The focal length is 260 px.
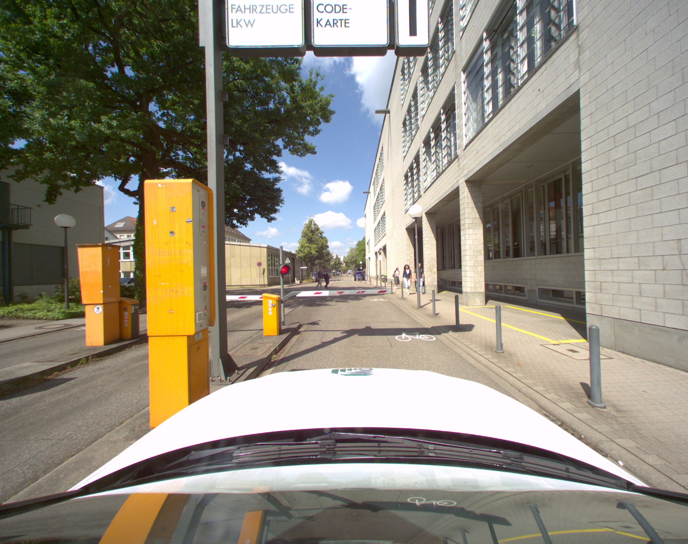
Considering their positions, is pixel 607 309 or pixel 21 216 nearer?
pixel 607 309

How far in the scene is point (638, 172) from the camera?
155 inches

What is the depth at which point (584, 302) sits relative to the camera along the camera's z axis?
4.87m

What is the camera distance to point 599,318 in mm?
4590

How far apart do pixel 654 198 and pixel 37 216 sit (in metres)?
24.6

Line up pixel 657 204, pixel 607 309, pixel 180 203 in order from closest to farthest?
pixel 180 203, pixel 657 204, pixel 607 309

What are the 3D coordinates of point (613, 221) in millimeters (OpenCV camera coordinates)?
(4425, -798, 4299)

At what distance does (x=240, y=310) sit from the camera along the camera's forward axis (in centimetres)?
1062

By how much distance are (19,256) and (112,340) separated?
15470 mm

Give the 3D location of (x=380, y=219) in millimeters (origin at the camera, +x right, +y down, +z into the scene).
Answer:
(4625, -7466, 37848)

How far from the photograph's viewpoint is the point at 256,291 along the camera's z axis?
23969 mm

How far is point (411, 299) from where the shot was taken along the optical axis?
1277 cm

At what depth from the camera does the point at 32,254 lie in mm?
14410

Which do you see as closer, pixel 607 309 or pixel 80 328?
pixel 607 309

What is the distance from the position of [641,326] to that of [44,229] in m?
24.8

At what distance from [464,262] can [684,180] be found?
672 cm

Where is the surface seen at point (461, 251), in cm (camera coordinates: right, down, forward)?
(449, -75, 1020)

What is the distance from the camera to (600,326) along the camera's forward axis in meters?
4.61

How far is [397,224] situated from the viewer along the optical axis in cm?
2385

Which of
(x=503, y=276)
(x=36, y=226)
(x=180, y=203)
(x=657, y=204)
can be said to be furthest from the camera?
(x=36, y=226)

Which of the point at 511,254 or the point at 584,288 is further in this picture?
the point at 511,254

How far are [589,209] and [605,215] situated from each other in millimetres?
327

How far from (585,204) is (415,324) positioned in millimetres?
4406
